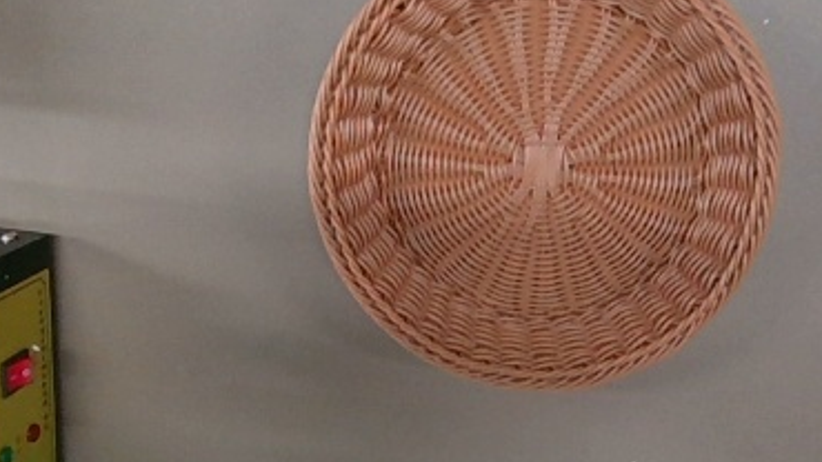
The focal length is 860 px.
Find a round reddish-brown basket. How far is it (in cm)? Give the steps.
Location: (545, 132)
Edges: (316, 115), (774, 192)
Apparent size = sqrt((774 - 316)^2 + (192 - 115)^2) = 464 px
True size: about 28.6 cm
Depth = focal length * true size / apparent size = 860 * 28.6 / 464 = 53.0 cm
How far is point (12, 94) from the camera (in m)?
0.595
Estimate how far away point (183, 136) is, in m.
0.597
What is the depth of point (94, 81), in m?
0.590
